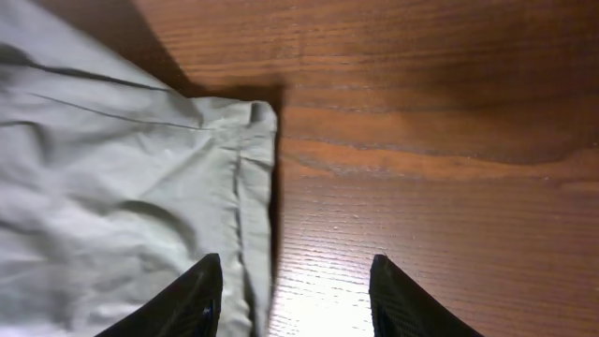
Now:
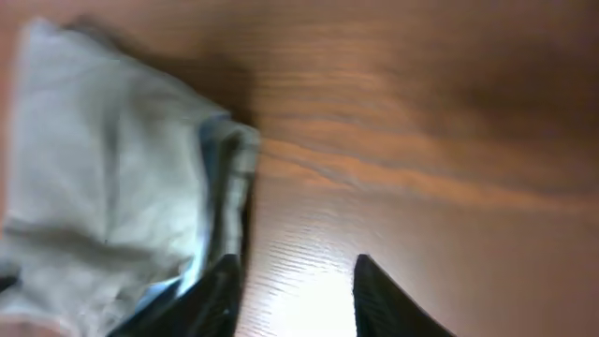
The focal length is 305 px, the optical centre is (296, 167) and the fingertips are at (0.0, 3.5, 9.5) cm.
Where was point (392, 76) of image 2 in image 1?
[365, 58]
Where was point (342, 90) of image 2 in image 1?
[314, 76]
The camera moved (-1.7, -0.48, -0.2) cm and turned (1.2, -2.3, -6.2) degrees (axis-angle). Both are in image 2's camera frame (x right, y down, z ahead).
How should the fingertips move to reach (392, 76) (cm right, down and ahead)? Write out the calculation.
Same point in image 1: (365, 58)
Lens distortion: small
Corrected for the turn = (365, 58) rotated by (-1.2, 2.3, 6.2) degrees = (389, 73)
Disparity in x = 389 - 392 = -3 px, too small to triangulate
Depth ~ 22.1 cm
Right of the camera = (x - centre x) * depth / focal length = (392 - 296) * 22.1 / 305 = 7.0 cm
Down from the camera = (y - centre y) * depth / focal length = (76 - 167) * 22.1 / 305 = -6.6 cm
From the fingertips = (right, down, depth) - fingertips = (7.0, -6.6, 22.1) - (0.0, 3.5, 9.5) = (7.0, -10.1, 12.6) cm
Between the fingers? no
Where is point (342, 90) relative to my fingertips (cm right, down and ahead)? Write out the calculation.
Same point in image 1: (314, 76)
Lens distortion: small
Corrected for the turn = (314, 76) rotated by (-1.2, 2.3, 6.2) degrees = (336, 86)
Disparity in x = 336 - 342 = -6 px, too small to triangulate
Depth ~ 23.4 cm
Right of the camera = (x - centre x) * depth / focal length = (342 - 296) * 23.4 / 305 = 3.5 cm
Down from the camera = (y - centre y) * depth / focal length = (90 - 167) * 23.4 / 305 = -5.9 cm
From the fingertips = (right, down, depth) - fingertips = (3.5, -5.9, 23.4) - (0.0, 3.5, 9.5) = (3.5, -9.4, 13.9) cm
Between the fingers? no
